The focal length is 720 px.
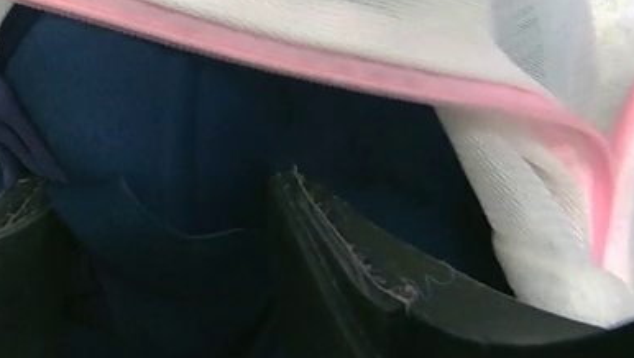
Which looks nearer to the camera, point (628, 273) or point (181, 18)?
point (181, 18)

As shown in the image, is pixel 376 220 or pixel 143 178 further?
pixel 376 220

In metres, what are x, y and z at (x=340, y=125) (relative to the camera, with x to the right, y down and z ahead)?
(0.004, -0.011, 0.150)

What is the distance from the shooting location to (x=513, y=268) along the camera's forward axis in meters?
0.150

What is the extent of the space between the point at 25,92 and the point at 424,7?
77mm

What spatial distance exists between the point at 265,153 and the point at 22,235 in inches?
2.14

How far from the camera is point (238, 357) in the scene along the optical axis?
146 millimetres

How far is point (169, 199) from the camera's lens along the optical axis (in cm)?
13.3

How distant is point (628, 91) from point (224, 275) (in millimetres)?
153

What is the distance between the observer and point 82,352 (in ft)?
0.456

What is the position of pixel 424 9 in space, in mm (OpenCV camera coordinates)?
(19, -30, 128)

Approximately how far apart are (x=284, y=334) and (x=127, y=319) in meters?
0.030

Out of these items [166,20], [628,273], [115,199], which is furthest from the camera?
[628,273]

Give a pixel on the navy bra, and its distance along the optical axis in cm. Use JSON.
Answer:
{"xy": [183, 146], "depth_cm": 13.3}

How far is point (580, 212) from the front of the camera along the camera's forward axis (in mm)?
154

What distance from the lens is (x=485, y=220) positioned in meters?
0.161

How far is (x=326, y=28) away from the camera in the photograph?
0.390 feet

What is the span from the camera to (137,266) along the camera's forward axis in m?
0.133
